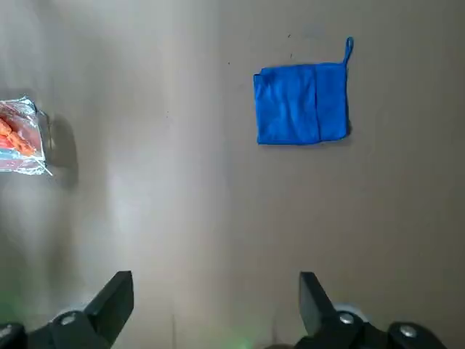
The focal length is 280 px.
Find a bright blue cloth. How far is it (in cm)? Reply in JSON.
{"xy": [301, 99], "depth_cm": 53.0}
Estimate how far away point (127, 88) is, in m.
0.570
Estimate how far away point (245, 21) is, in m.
0.523
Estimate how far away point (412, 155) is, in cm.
53.6
